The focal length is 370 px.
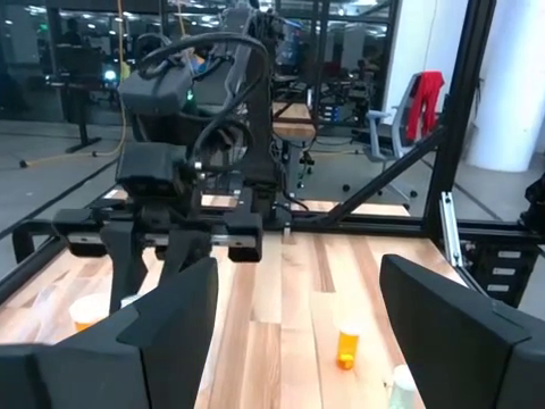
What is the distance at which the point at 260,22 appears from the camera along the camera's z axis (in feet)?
1.674

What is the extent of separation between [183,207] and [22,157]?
4.447 metres

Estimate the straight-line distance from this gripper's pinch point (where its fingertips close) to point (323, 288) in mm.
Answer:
520

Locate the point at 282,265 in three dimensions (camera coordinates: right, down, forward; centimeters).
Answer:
(1.7, 11.0, 66.7)

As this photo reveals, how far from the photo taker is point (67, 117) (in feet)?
15.002

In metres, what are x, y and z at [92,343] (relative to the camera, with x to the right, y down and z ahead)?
(-0.029, 0.022, 0.057)

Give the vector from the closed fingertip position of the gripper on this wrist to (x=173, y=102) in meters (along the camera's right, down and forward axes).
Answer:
(-0.091, -0.105, 0.196)

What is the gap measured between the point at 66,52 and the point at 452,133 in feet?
14.117

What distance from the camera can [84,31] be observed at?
403.7cm

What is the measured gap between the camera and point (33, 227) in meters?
0.670

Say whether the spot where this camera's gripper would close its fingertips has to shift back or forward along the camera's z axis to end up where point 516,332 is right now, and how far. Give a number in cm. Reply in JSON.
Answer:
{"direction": "back", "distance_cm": 4.8}

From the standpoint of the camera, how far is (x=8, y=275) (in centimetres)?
55.3

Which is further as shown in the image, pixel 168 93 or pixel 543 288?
pixel 543 288

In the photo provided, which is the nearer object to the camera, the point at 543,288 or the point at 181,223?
the point at 181,223

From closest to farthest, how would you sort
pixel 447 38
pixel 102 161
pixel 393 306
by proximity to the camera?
1. pixel 393 306
2. pixel 102 161
3. pixel 447 38

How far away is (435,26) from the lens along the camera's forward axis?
165.86 inches

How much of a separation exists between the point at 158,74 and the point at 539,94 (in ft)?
16.157

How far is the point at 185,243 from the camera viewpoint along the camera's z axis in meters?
0.303

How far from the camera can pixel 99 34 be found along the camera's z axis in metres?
4.043

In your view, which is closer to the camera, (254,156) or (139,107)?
(139,107)

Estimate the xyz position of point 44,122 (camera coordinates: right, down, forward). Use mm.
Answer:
(-2920, -1056, 4615)

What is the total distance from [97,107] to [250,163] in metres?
4.278

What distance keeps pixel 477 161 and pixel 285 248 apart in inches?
180.26

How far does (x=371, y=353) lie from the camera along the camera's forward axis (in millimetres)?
479

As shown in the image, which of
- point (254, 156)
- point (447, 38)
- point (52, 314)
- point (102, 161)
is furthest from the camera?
point (447, 38)

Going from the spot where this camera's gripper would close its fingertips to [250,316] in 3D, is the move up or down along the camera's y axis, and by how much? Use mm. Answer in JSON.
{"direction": "down", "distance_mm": 142}

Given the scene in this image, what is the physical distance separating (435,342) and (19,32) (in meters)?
5.470
